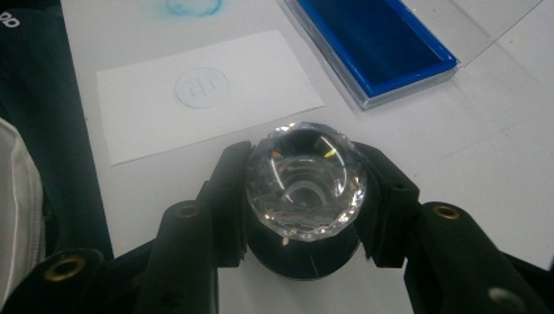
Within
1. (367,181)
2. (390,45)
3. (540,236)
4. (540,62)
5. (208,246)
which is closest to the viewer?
(208,246)

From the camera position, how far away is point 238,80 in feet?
0.704

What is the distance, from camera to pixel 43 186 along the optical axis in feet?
0.552

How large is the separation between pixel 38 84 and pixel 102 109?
62mm

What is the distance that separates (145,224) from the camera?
0.162 meters

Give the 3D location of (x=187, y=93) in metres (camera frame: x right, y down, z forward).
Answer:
(-0.065, -0.046, 0.206)

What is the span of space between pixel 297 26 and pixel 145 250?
0.229 meters

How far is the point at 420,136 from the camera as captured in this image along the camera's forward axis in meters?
0.203

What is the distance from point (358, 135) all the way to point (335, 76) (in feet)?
0.178

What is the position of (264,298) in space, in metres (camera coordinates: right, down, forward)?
(-0.006, 0.075, 0.149)

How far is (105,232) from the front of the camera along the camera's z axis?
160 mm

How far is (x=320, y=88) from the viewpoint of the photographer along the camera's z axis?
0.710 feet

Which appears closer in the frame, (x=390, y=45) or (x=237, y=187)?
(x=237, y=187)

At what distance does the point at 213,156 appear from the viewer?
18.5 cm

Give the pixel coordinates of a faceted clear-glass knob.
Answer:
(305, 183)

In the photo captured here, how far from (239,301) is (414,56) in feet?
0.691

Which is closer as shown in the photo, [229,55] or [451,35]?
[229,55]

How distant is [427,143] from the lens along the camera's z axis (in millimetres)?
201
